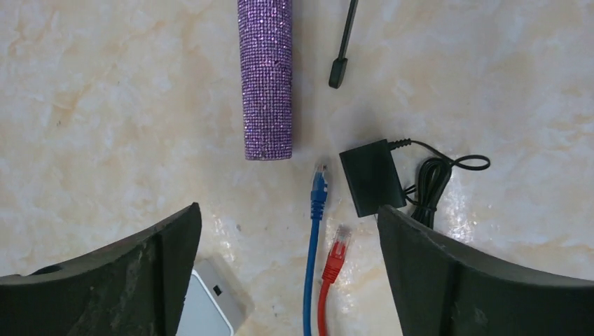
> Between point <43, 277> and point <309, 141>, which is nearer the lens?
Point <43, 277>
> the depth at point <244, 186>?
262 mm
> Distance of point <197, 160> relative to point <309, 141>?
104 mm
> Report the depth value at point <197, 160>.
272 mm
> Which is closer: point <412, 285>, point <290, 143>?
Point <412, 285>
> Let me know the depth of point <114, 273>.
77 mm
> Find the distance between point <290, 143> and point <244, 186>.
63 mm
